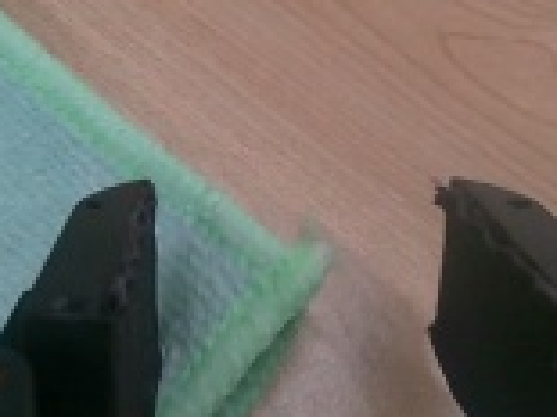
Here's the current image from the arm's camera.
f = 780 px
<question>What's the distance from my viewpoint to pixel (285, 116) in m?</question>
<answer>Close to 0.140 metres.</answer>
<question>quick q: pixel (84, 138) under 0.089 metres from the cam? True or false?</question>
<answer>False.</answer>
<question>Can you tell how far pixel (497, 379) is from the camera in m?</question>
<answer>It's roughly 0.085 metres from the lens.</answer>
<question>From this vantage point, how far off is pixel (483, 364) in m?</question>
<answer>It's roughly 0.089 metres from the lens.</answer>
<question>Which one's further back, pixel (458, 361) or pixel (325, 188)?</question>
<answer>Pixel (325, 188) is deeper.</answer>
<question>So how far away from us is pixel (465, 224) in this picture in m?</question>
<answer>Depth: 0.092 metres.</answer>
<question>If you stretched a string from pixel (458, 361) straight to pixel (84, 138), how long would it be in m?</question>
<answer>It's about 0.068 metres.</answer>
